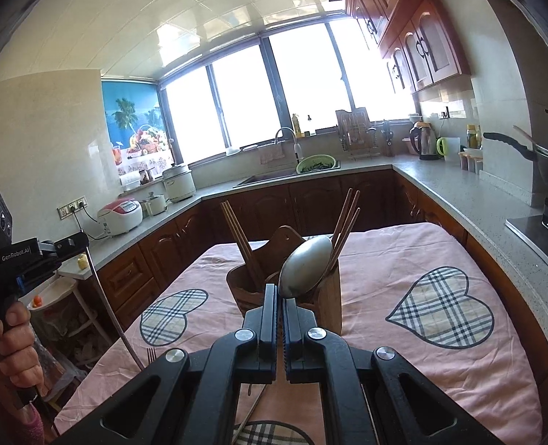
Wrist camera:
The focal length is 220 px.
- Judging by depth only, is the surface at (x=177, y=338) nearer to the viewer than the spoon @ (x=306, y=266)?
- nope
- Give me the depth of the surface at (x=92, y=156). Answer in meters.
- 1.275 m
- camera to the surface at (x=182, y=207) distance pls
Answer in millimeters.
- 1537 mm
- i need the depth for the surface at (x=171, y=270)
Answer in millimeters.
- 1339 mm
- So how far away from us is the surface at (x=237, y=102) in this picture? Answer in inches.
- 82.7 in
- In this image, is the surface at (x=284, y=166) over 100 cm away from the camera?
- yep
